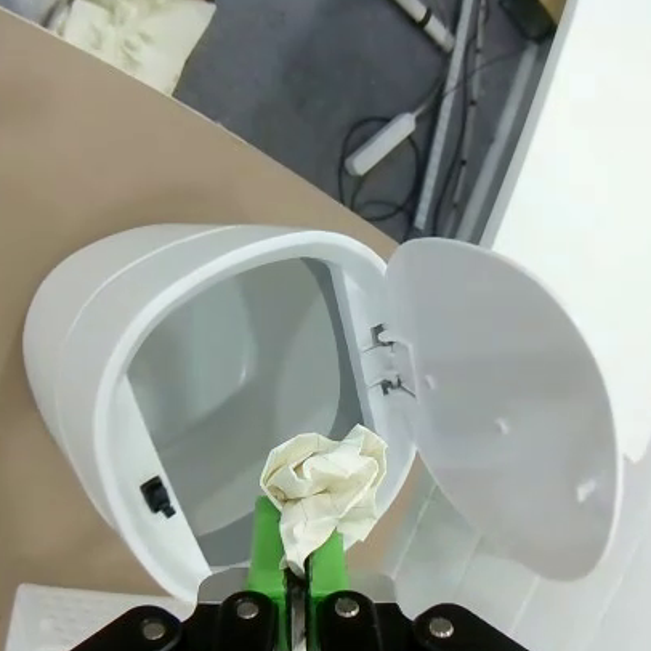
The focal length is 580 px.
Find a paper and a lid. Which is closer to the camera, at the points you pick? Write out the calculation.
Paper: at (321, 481), depth ≈ 12.4 cm
Lid: at (510, 412), depth ≈ 17.1 cm
Depths: 12.4 < 17.1
Closer to the camera: paper
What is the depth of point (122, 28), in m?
0.885
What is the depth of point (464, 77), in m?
1.622
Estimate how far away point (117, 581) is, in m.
0.326
